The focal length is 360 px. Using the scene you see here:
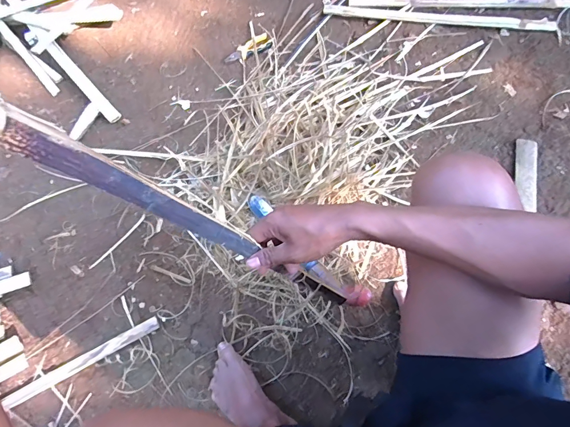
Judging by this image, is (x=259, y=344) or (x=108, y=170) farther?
(x=259, y=344)

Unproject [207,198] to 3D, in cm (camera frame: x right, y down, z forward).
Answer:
(-18.2, -3.4, 84.0)

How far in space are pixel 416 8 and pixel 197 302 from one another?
1.019 metres

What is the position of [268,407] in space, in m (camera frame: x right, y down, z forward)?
(-0.028, 0.335, 0.623)

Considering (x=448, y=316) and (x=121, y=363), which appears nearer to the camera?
(x=448, y=316)

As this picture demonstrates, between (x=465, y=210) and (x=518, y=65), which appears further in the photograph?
(x=518, y=65)

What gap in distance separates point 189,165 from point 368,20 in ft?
2.243

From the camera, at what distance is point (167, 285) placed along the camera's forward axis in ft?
2.549

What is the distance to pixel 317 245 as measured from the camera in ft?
1.271

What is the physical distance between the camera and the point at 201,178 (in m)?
0.861

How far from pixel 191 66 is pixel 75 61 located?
0.357 m

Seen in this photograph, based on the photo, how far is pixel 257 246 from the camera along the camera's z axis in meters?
0.421

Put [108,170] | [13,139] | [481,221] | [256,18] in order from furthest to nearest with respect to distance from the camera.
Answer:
[256,18]
[481,221]
[108,170]
[13,139]

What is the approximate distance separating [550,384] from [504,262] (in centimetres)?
19.8

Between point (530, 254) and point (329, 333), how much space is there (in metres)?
0.471

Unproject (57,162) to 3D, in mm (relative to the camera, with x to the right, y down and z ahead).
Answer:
(-155, -35, 246)

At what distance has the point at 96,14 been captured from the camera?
1.102 m

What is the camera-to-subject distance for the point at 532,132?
0.875 m

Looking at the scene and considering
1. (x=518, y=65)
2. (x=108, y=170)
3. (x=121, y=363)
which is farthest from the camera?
(x=518, y=65)

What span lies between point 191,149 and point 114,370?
518mm

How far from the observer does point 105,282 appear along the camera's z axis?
81.0cm

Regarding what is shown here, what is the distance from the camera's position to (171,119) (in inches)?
36.93

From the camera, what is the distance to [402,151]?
866 mm
